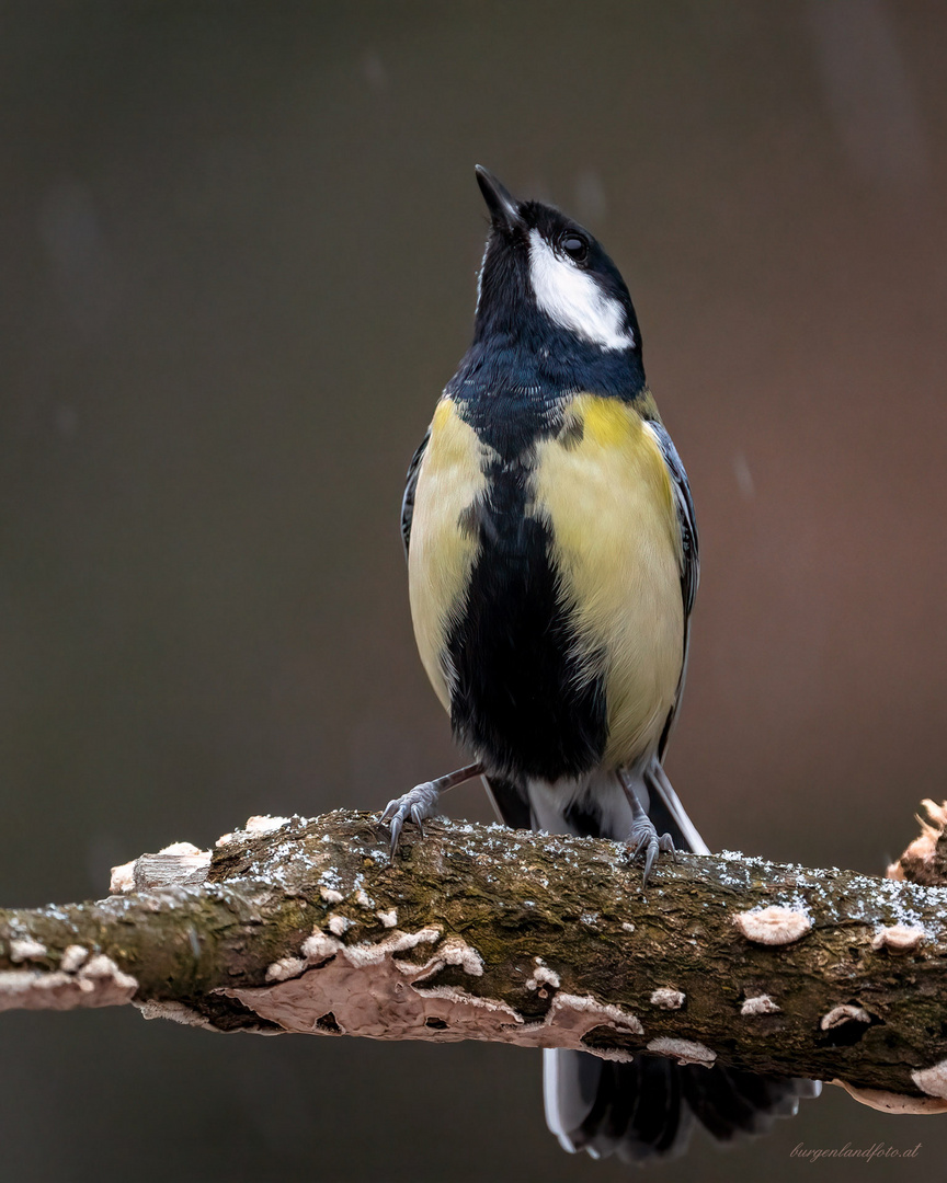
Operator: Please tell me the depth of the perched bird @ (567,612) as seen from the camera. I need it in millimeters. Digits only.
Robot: 220
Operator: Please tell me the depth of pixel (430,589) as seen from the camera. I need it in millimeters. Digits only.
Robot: 225
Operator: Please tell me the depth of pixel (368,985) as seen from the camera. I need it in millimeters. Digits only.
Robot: 188
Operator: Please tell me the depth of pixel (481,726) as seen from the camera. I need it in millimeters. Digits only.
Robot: 230
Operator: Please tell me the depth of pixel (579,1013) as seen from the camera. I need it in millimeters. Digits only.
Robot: 188
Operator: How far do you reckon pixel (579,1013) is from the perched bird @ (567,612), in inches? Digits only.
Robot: 2.1
